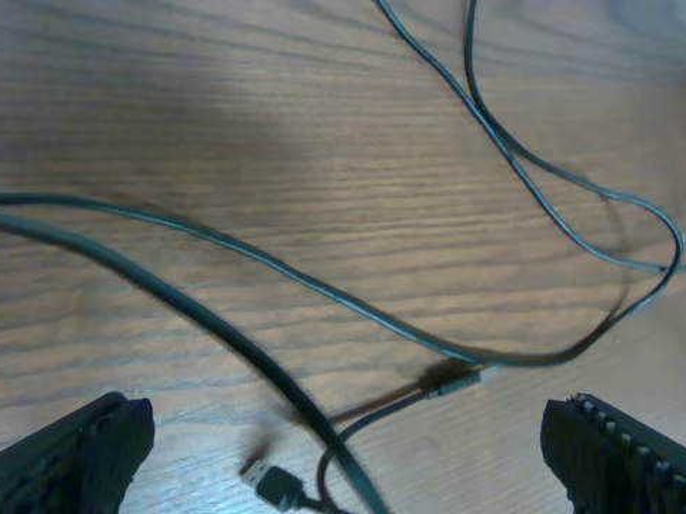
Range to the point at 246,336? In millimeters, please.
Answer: 227 mm.
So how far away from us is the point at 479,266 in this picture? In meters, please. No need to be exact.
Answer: 0.30 m.
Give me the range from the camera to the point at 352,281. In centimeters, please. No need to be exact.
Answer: 26 cm.
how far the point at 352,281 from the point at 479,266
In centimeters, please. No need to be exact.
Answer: 9 cm.
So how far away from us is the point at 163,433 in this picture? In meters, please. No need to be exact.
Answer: 0.20 m.
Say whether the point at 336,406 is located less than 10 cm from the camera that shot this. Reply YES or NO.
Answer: NO.
